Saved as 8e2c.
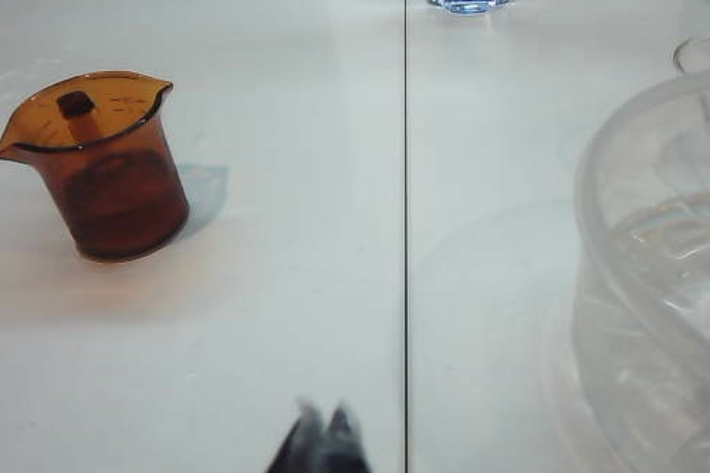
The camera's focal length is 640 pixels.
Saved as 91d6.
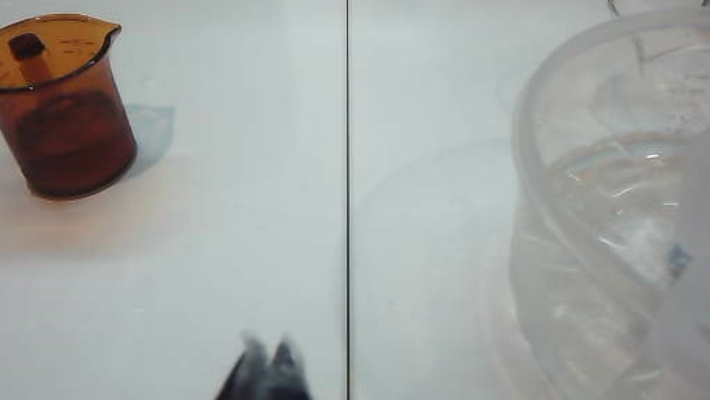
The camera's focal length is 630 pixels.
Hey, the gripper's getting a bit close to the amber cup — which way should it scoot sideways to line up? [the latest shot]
left
